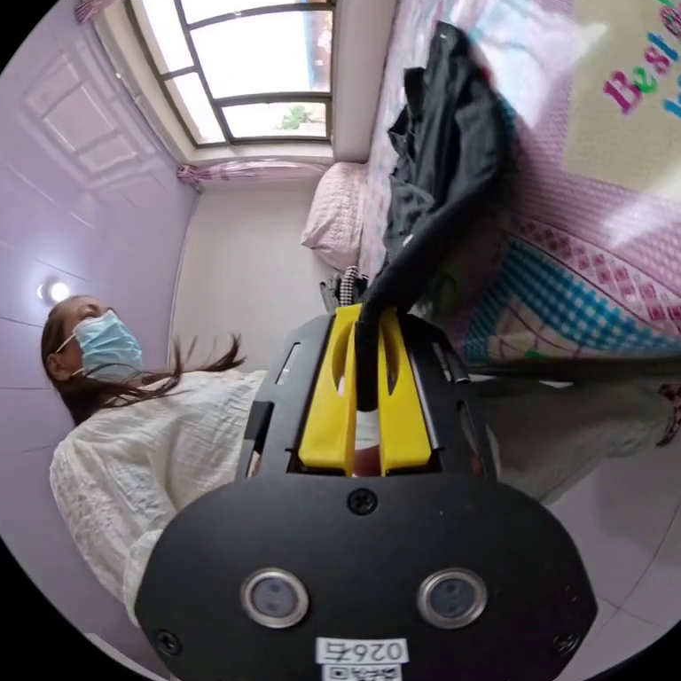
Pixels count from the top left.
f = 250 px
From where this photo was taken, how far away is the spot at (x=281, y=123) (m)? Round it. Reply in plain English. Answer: The z-distance from the camera to the spot at (x=281, y=123) is 2.1 metres.
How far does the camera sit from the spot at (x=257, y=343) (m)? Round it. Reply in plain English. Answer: The distance between the lens and the spot at (x=257, y=343) is 2.9 metres.
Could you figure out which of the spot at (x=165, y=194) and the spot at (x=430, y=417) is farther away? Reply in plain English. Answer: Of the spot at (x=165, y=194) and the spot at (x=430, y=417), the more remote from the camera is the spot at (x=165, y=194).
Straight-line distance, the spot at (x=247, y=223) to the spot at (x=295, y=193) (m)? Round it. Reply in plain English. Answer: A straight line from the spot at (x=247, y=223) to the spot at (x=295, y=193) would be 0.7 metres long.
